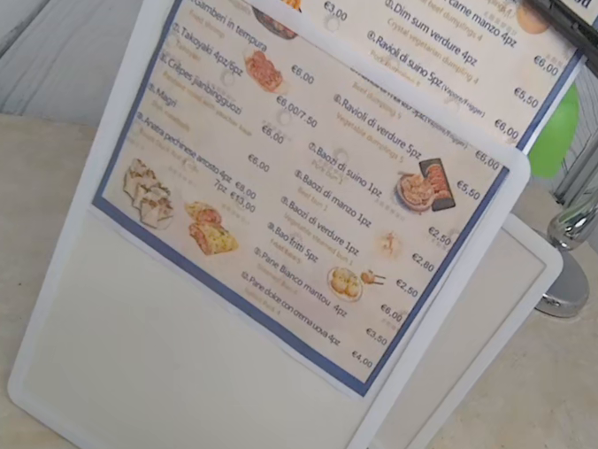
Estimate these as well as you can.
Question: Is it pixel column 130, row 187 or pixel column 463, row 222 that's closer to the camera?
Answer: pixel column 463, row 222

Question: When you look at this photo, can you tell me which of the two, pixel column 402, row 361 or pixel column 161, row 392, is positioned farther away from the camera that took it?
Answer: pixel column 161, row 392

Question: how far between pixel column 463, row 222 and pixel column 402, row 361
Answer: 8.2 cm

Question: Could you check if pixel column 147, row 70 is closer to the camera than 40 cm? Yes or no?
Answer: yes

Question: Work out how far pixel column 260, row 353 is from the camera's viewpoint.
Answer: 35.3 cm

